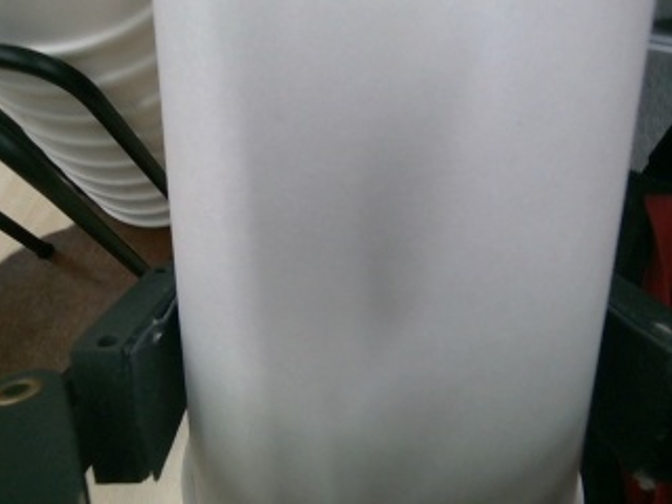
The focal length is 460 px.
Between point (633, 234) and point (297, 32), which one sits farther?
point (633, 234)

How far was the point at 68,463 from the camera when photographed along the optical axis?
0.049 m

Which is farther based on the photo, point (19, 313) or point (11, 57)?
point (19, 313)

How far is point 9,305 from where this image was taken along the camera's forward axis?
0.211 m

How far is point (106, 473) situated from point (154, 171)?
0.132 metres

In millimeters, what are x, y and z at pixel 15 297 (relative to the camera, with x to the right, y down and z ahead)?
(-152, 21, 212)

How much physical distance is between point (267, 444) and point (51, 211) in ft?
0.776

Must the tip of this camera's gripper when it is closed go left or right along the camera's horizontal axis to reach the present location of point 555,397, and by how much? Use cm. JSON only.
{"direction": "right", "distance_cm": 2.1}

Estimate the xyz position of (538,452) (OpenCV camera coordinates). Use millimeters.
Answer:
(28, 28, 63)

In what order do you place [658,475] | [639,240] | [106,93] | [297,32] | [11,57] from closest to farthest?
[297,32], [658,475], [11,57], [106,93], [639,240]

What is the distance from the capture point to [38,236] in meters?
0.237

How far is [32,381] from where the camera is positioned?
0.061m

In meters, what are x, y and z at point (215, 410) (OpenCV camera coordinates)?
(-0.017, 0.023, 0.065)

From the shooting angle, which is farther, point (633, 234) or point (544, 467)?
point (633, 234)

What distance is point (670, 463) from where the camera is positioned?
0.217 feet

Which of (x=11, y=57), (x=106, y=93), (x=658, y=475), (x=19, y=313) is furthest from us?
(x=19, y=313)

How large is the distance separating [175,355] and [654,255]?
33.1cm

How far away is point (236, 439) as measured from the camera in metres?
0.064

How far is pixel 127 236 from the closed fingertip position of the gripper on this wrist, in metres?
0.159

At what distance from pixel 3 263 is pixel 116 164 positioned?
0.096m

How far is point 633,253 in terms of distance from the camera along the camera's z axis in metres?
0.311

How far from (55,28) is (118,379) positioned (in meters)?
0.105

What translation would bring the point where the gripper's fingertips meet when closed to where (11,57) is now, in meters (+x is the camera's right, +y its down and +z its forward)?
(-0.093, -0.059, 0.004)

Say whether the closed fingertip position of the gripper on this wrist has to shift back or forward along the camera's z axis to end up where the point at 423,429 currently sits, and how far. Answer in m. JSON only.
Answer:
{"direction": "back", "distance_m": 0.055}

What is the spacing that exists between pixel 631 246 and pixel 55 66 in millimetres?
341

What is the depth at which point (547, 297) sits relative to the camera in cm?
5.6

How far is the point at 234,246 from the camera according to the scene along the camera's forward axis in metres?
0.054
